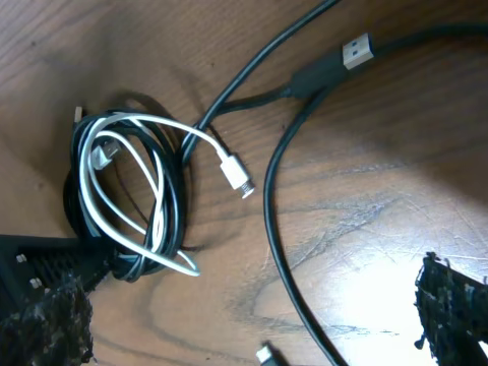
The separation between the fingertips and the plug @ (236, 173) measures 0.101 meters.
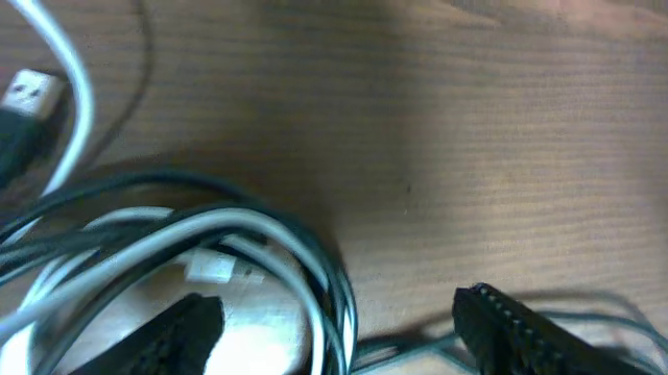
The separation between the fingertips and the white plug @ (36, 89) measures 0.110 meters.
